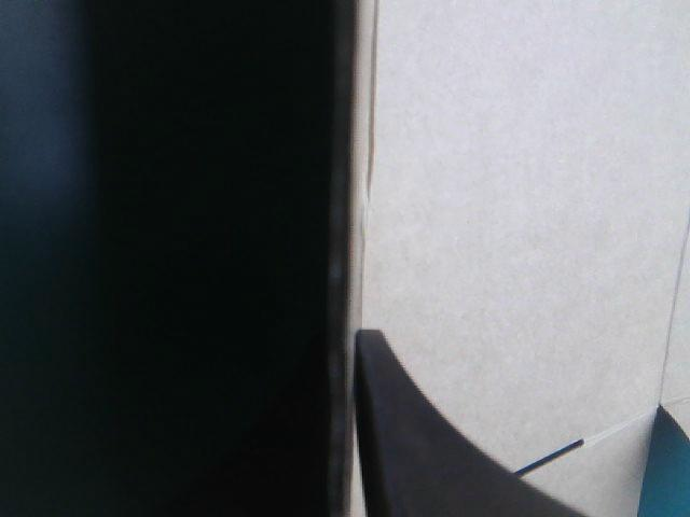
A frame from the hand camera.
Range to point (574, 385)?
I'd estimate 8.5 inches.

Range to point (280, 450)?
I'd estimate 2.9 inches.

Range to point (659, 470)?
I'd estimate 10.3 inches.

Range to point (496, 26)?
I'd estimate 6.0 inches.

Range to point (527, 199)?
I'd estimate 6.9 inches.

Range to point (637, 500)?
I'd estimate 10.6 inches.

